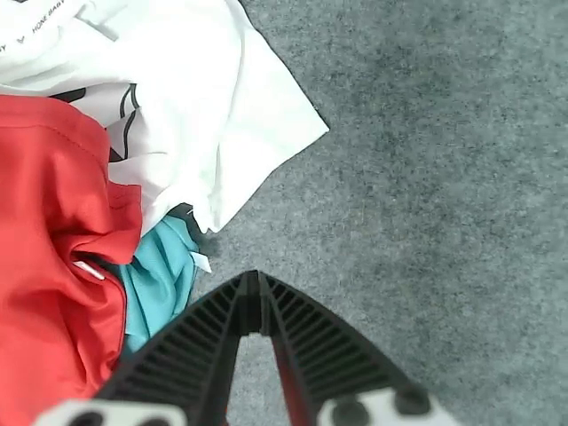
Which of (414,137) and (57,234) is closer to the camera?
(57,234)

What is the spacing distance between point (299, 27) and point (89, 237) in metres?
0.149

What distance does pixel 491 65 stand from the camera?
21.0 cm

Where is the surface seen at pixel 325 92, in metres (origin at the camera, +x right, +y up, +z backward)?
(0.023, 0.066, -0.216)

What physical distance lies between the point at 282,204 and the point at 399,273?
7.7 cm

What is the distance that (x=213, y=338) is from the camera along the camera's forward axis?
9.9cm

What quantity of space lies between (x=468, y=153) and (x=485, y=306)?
3.41 inches

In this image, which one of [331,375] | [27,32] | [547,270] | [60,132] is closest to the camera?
[331,375]

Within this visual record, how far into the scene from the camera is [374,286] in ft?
0.751

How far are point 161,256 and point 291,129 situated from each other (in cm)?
9.8

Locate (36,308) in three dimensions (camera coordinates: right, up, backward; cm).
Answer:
(-10.9, -4.1, -17.9)

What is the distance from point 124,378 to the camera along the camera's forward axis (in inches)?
3.29

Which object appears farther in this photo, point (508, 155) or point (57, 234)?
point (508, 155)

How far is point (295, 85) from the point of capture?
8.49 inches

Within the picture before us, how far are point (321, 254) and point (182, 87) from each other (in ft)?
0.384

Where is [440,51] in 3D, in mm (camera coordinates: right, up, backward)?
(83, 86, -211)

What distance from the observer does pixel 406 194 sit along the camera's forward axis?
0.725 ft

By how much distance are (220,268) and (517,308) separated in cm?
17.0

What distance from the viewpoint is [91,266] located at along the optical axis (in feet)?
0.605

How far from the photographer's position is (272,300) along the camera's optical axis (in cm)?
11.5

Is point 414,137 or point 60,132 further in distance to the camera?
point 414,137

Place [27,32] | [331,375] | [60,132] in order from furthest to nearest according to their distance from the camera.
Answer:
[27,32], [60,132], [331,375]

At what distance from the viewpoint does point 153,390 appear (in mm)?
80
